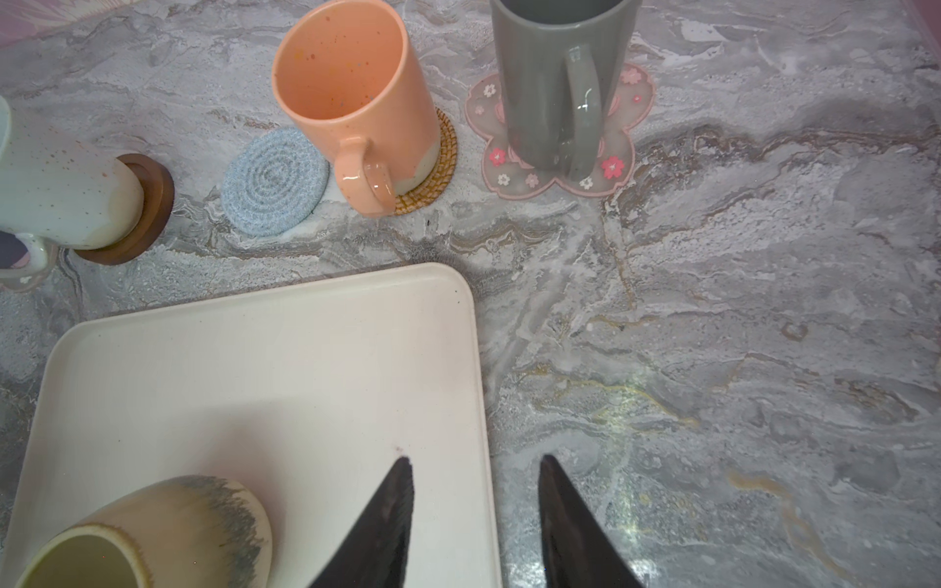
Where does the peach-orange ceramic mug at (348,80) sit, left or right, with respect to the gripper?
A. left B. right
A.
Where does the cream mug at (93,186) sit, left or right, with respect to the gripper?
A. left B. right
A.
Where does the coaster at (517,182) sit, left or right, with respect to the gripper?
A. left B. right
B.
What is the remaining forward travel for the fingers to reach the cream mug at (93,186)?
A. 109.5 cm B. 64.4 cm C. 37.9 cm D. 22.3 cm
D.
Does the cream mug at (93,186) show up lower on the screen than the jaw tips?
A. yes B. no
B.
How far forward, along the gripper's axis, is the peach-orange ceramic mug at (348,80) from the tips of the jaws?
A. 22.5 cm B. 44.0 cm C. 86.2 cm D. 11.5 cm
A.
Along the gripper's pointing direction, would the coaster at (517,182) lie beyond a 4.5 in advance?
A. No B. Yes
B.
